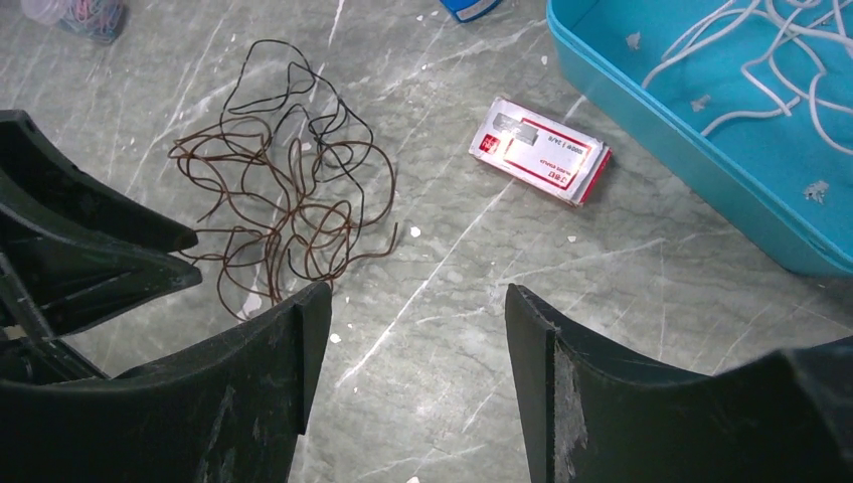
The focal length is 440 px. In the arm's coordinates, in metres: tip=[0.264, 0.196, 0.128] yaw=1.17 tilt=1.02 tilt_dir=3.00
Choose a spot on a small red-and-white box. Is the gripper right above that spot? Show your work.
Small red-and-white box: pixel (549, 155)
Going straight down, the gripper lands at: (504, 289)
Offset right in the picture ≈ 0.031 m
Offset up in the picture ≈ 0.074 m
Picture right, in the arm's axes = (cos(yaw), sin(yaw)) = (cos(1.17), sin(1.17)) = (0.390, 0.921)
Picture up, in the arm's axes = (-sin(yaw), cos(yaw)) = (-0.921, 0.390)
Move = offset right × picture right + offset up × picture up = 0.031 × (0.390, 0.921) + 0.074 × (-0.921, 0.390) = (-0.056, 0.057) m
Goal = tip + move = (0.264, 0.196) + (-0.056, 0.057) = (0.208, 0.253) m
Distance to move = √((-0.056)² + 0.057²) = 0.080 m
Lined up (within 0.02 m)? 0.080 ≥ 0.02, so no
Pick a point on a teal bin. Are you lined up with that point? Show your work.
Teal bin: pixel (759, 145)
Going straight down, the gripper lands at: (504, 289)
Offset right in the picture ≈ 0.130 m
Offset up in the picture ≈ 0.072 m
Picture right, in the arm's axes = (cos(yaw), sin(yaw)) = (cos(1.17), sin(1.17)) = (0.390, 0.921)
Picture up, in the arm's axes = (-sin(yaw), cos(yaw)) = (-0.921, 0.390)
Move = offset right × picture right + offset up × picture up = 0.130 × (0.390, 0.921) + 0.072 × (-0.921, 0.390) = (-0.016, 0.148) m
Goal = tip + move = (0.264, 0.196) + (-0.016, 0.148) = (0.248, 0.344) m
Distance to move = √((-0.016)² + 0.148²) = 0.149 m
Lined up (within 0.02 m)? 0.149 ≥ 0.02, so no
